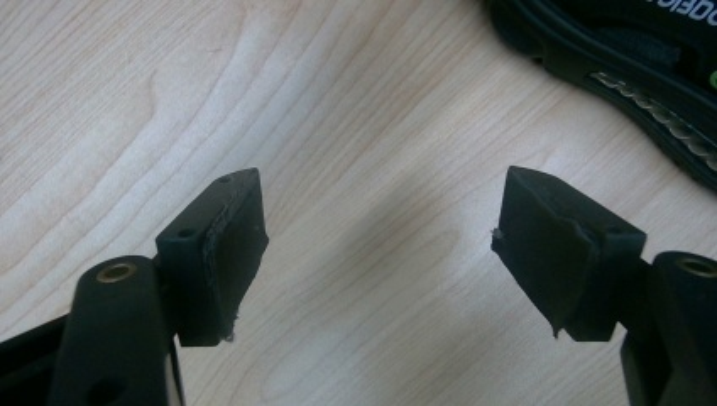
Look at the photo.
Q1. The surface at x=606, y=384 is how far from the surface at x=418, y=102? Use inches.
A1. roughly 5.4 in

Q2. Hey, which is nearer the camera, the surface at x=499, y=268 or the surface at x=611, y=291?
A2. the surface at x=611, y=291

Q3. the surface at x=418, y=102 further than 2 in from cam
A3. yep

